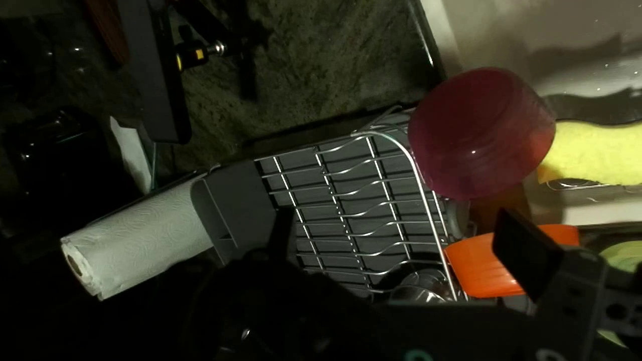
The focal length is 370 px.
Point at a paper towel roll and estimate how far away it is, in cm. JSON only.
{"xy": [150, 236], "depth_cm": 66.1}
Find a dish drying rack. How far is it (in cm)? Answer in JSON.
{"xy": [373, 218], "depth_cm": 52.7}
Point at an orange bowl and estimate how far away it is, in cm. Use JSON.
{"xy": [487, 281], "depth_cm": 33.2}
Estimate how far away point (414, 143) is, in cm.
32.0
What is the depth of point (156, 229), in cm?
67.0
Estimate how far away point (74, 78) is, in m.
1.028
